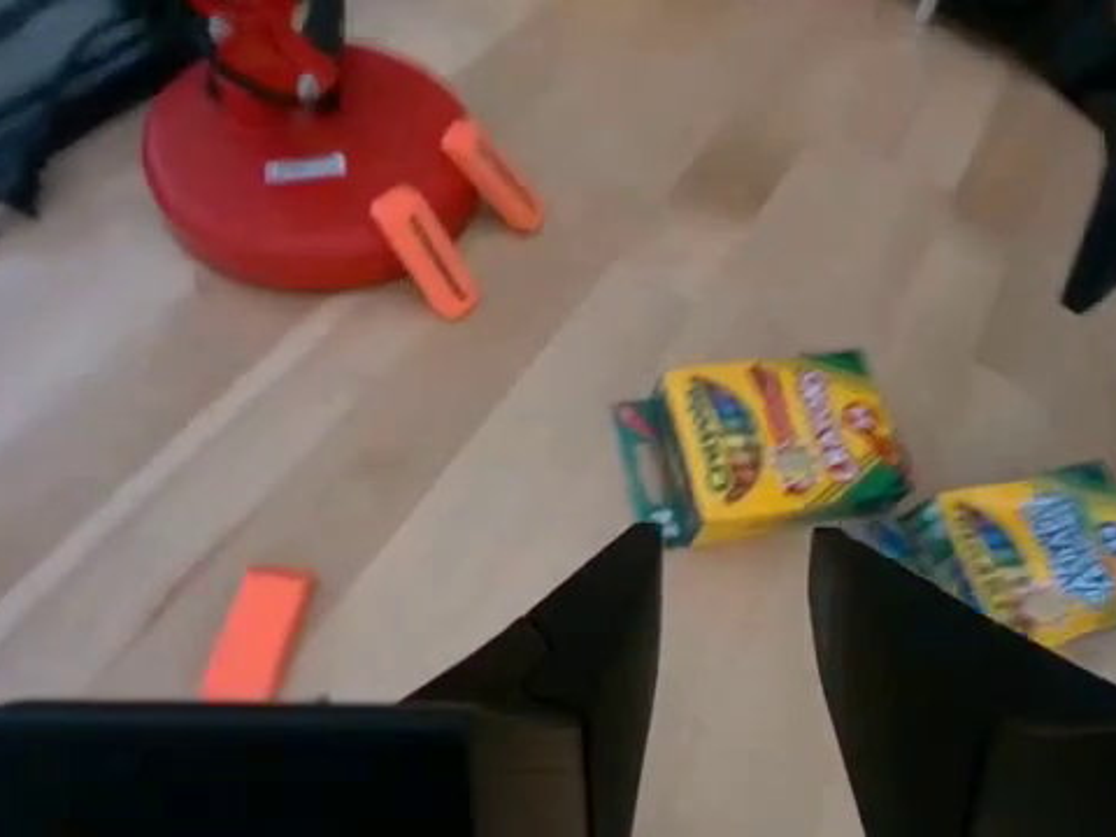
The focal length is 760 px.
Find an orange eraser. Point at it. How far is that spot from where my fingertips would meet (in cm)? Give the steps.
Where the fingertips would meet: pixel (732, 558), depth ≈ 11.0 cm
Orange eraser: pixel (249, 652), depth ≈ 25.3 cm
Ahead = object depth − fingertip depth = 25.3 − 11.0 = 14.3 cm
Right of the fingertips ≈ -15.0 cm
Down from the fingertips ≈ 5.7 cm
Straight-line distance = √(ahead² + right² + down²) = √(14.3² + (-15.0)² + 5.7²) = 21.5 cm
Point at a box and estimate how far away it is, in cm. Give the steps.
Location: (761, 449)
Edge pixels: (625, 467), (889, 421)
Apparent span = √((889 − 625)² + (467 − 421)²) = 268 px
Physical span ≈ 11.7 cm
Depth = focal length × physical span ÷ apparent span = 760 × 11.7 ÷ 268 = 33.2 cm
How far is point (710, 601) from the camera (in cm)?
30.5
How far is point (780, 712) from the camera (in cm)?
28.9
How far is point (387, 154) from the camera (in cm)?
35.1
